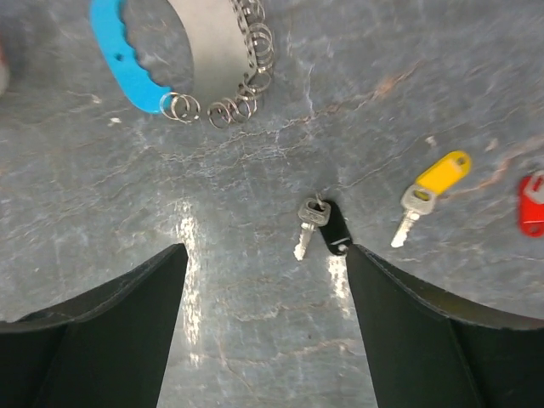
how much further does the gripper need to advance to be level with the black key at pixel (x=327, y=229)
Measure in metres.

around 0.082 metres

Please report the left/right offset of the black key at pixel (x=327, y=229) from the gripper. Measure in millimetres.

right by 50 millimetres

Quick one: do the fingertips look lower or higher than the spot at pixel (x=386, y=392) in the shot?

higher

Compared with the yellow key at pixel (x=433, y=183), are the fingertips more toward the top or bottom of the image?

bottom

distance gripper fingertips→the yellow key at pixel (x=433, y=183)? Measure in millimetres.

around 180 millimetres

